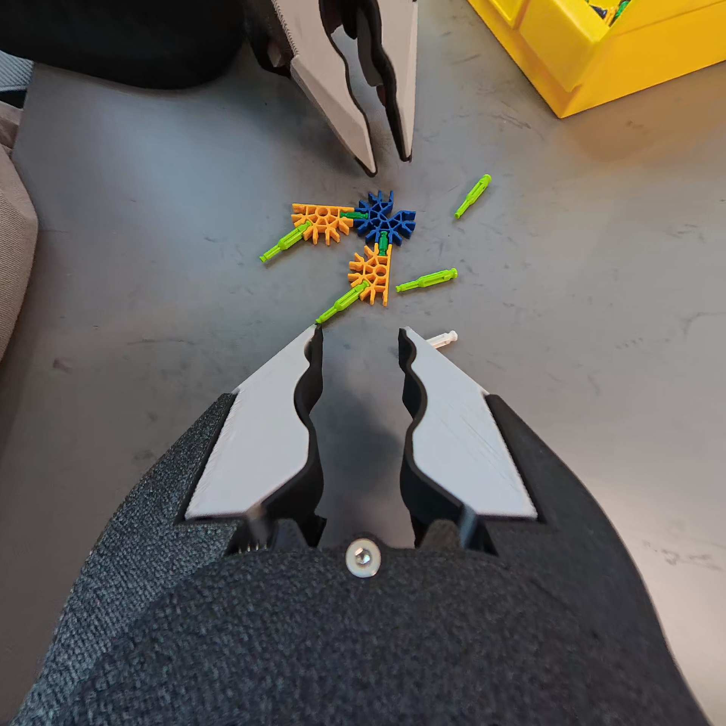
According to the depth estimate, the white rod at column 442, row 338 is 16.8 cm from the camera.
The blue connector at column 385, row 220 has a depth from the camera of 18.6 cm.
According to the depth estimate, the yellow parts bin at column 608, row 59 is 17.7 cm from the camera.
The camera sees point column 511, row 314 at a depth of 17.8 cm.
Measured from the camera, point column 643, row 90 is 22.6 cm away.
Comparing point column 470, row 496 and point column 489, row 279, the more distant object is point column 489, row 279.
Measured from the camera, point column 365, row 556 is 5.4 cm away.
